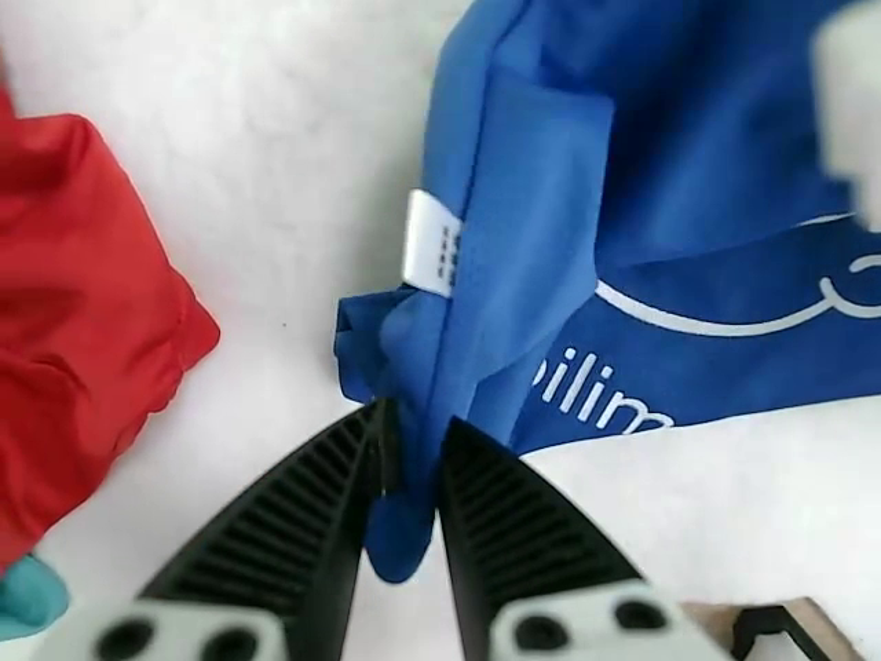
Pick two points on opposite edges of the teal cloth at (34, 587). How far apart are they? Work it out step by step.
Real span ≈ 2.7 cm
Edges: (34, 558), (34, 634)
Apparent span = 634 - 558 = 76 px
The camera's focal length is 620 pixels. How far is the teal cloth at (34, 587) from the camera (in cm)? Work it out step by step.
Distance from the camera = focal length * real span / apparent span = 620 * 2.7 / 76 = 22.0 cm
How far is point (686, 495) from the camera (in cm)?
19.9
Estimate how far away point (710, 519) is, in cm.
20.0
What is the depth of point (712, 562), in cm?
20.4
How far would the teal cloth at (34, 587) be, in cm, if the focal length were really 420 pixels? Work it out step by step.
Distance from the camera = focal length * real span / apparent span = 420 * 2.7 / 76 = 14.9 cm
